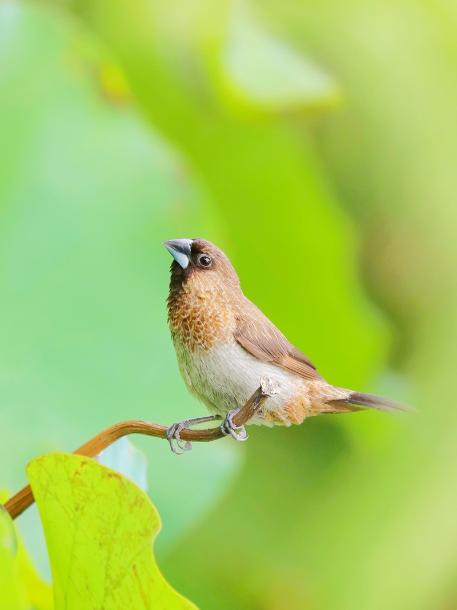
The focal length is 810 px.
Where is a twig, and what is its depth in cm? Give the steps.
Position in the image: (151, 430)
Edge pixels: (5, 503), (277, 389)
Apparent size = √((277 - 5)² + (503 - 389)²) = 295 px
True size ≈ 10.5 cm
Depth = focal length · true size / apparent size = 810 · 10.5 / 295 = 28.8 cm
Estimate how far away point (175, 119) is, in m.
0.359
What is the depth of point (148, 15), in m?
0.354
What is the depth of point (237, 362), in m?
0.291
